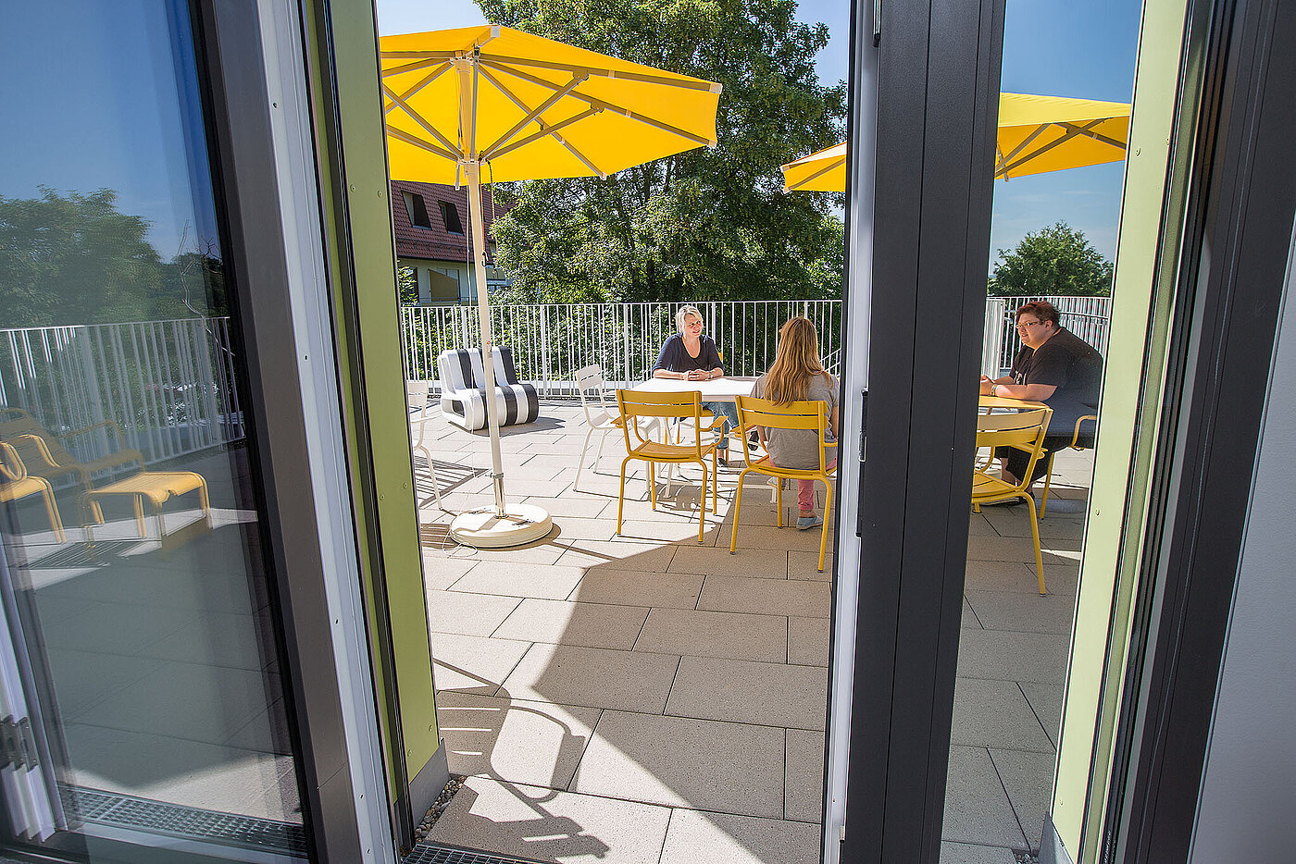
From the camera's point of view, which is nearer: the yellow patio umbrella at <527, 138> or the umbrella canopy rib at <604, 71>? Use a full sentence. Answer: Measured from the camera, the closer of the yellow patio umbrella at <527, 138> and the umbrella canopy rib at <604, 71> is the umbrella canopy rib.
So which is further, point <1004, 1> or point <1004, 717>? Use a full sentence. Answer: Of point <1004, 1> and point <1004, 717>, the one with the larger depth is point <1004, 717>.
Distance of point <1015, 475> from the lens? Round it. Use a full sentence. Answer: The distance between the camera and point <1015, 475> comes out to 2.0 meters.
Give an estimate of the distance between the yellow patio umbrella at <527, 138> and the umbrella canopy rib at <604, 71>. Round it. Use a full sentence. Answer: The straight-line distance between the yellow patio umbrella at <527, 138> and the umbrella canopy rib at <604, 71> is 1.0 meters.
